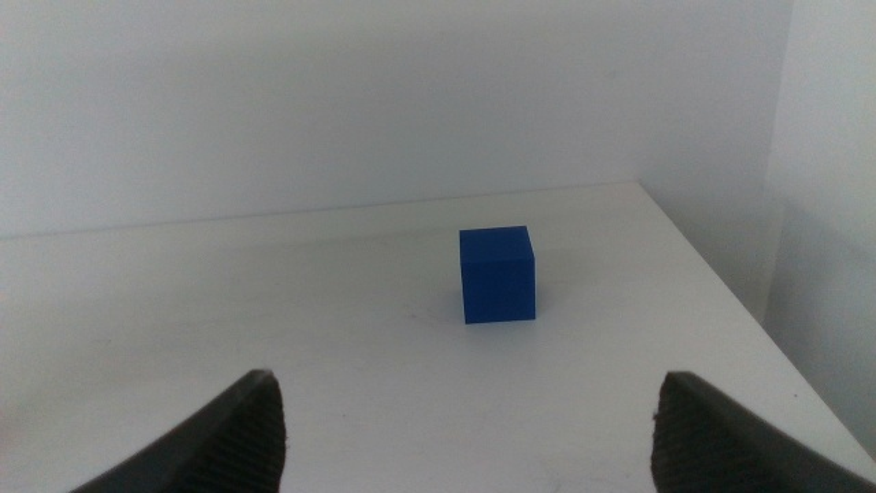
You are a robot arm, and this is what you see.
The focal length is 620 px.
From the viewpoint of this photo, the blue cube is 433 mm away.
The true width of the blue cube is 51 mm.
